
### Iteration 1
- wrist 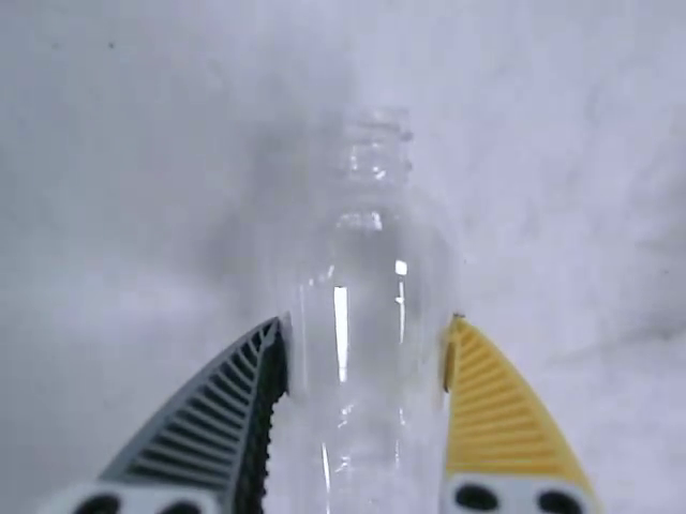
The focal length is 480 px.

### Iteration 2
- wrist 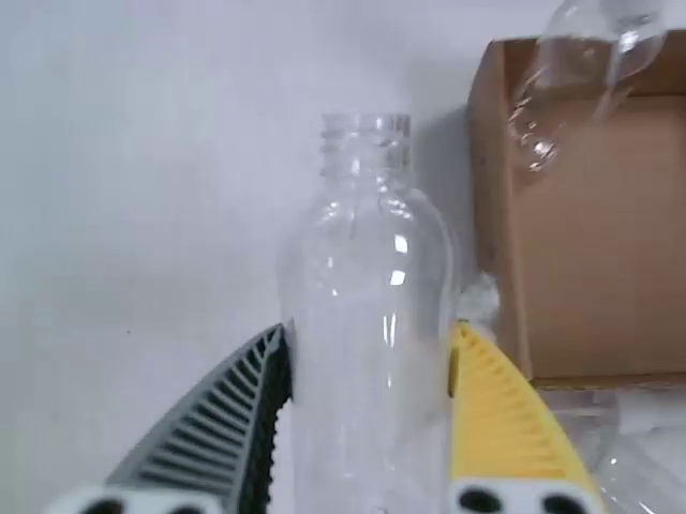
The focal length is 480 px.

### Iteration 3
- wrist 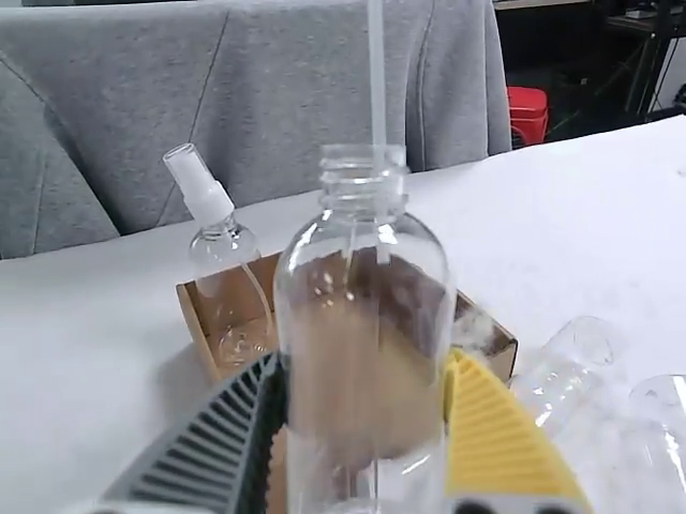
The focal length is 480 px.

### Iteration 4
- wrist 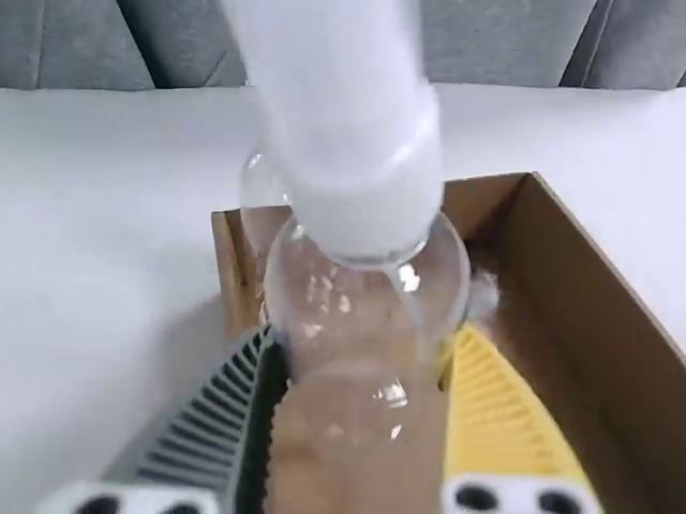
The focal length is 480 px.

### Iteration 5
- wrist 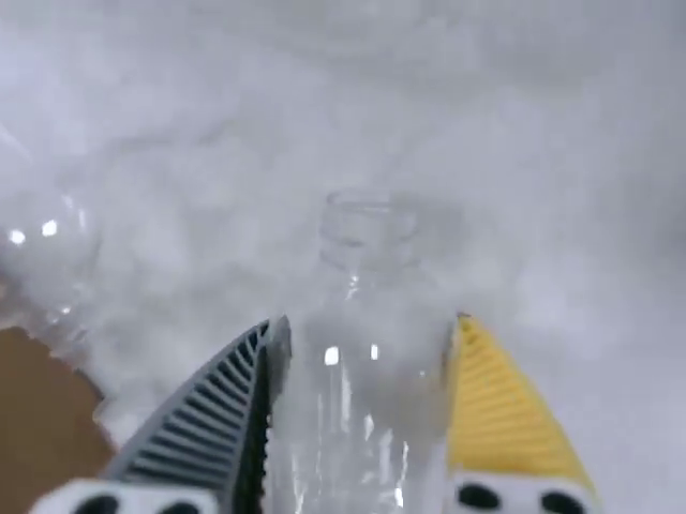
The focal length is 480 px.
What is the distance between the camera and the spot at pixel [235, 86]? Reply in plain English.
12 centimetres, roughly.
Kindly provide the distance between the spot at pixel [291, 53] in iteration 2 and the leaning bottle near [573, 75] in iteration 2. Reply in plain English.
The distance is about 16 centimetres.
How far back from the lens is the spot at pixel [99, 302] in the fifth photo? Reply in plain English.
About 14 centimetres.
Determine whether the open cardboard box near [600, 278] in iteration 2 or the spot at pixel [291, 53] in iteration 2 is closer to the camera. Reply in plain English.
The open cardboard box near [600, 278] in iteration 2 is nearer.
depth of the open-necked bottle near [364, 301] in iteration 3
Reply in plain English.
The camera is 9 centimetres from the open-necked bottle near [364, 301] in iteration 3.
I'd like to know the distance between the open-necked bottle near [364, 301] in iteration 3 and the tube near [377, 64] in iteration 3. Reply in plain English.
My estimate is 44 centimetres.
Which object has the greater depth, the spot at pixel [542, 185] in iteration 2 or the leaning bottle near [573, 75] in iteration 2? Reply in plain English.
The spot at pixel [542, 185] in iteration 2 sits farther back.
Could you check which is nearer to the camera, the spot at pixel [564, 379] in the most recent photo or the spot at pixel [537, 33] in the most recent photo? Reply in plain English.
The spot at pixel [537, 33] in the most recent photo is closer to the camera.
